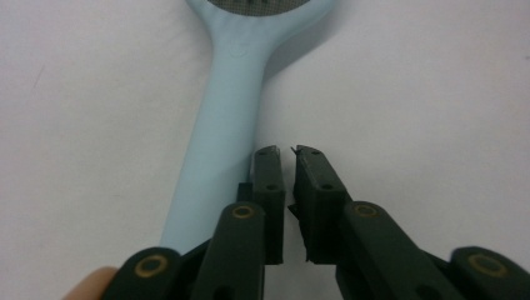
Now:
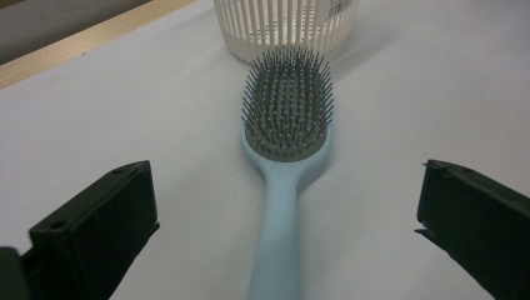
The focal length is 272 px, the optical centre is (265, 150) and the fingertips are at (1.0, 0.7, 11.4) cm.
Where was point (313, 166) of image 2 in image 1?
[299, 28]
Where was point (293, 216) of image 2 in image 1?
[252, 103]
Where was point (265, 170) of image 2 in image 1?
[212, 24]
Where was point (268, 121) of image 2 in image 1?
out of view
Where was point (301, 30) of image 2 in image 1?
out of view
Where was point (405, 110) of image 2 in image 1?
out of view
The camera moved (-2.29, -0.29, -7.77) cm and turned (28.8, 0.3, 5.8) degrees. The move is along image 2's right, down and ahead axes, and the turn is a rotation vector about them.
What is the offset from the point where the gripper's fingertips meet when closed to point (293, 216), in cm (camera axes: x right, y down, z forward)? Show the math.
Match in image 1: (252, 103)
Lens distortion: small
Without the rotation = (252, 103) rotated by (-28.8, -0.3, -5.8) degrees = (252, 245)
Disparity in x = 252 − 293 = -41 px
Pixels from centre = 252 − 265 = -13 px
Depth = (focal length × move right − pixels from centre × move ahead) ÷ disparity = (272 × (-2.29) − (-13) × (-7.77)) ÷ (-41) = (-622.88 − 101.01) ÷ (-41) = -723.89 ÷ (-41) = 17.7 cm
Right of the camera = (x − centre x) × depth ÷ focal length = (293 − 265) × 17.7 ÷ 272 = 1.8 cm
Down from the camera = (y − centre y) × depth ÷ focal length = (216 − 150) × 17.7 ÷ 272 = 4.3 cm
Offset = (right, down, depth) − fingertips = (1.8, 4.3, 17.7) − (1.0, 0.7, 11.4) = (0.8, 3.6, 6.3) cm
Would the fingertips close on that exact spot? no
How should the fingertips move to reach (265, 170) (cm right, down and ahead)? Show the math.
Match in image 1: (212, 24)
Lens distortion: small
Without the rotation = (212, 24) rotated by (-28.8, -0.3, -5.8) degrees = (210, 174)
Disparity in x = 210 − 265 = -55 px
Pixels from centre = 210 − 265 = -55 px
Depth = (focal length × move right − pixels from centre × move ahead) ÷ disparity = (272 × (-2.29) − (-55) × (-7.77)) ÷ (-55) = (-622.88 − 427.35) ÷ (-55) = -1050.23 ÷ (-55) = 19.1 cm
Right of the camera = (x − centre x) × depth ÷ focal length = (265 − 265) × 19.1 ÷ 272 = 0.0 cm
Down from the camera = (y − centre y) × depth ÷ focal length = (170 − 150) × 19.1 ÷ 272 = 1.4 cm
Offset = (right, down, depth) − fingertips = (0.0, 1.4, 19.1) − (1.0, 0.7, 11.4) = (-1.0, 0.7, 7.7) cm
Would the fingertips close on that exact spot? no
